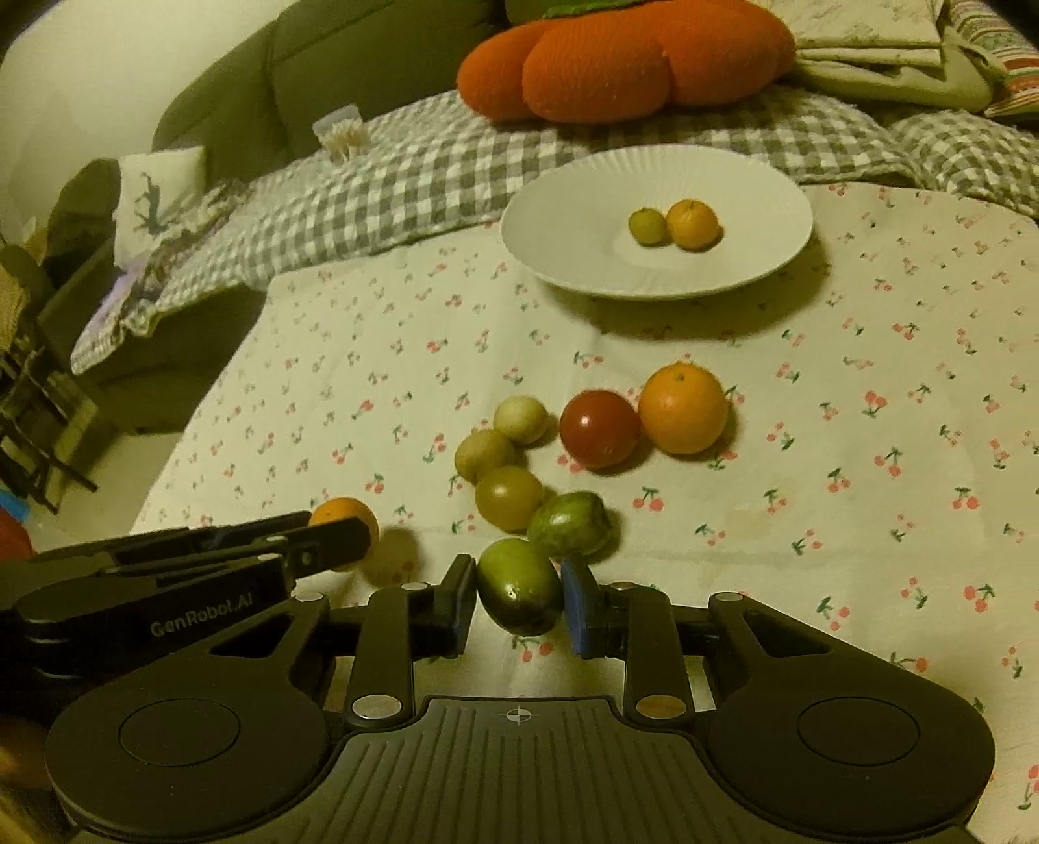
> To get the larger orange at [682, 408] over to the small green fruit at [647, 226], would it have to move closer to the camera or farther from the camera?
farther
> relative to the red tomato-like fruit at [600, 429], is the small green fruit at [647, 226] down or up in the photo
up
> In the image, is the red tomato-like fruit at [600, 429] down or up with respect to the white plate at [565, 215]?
down
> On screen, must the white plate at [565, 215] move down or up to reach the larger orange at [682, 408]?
down
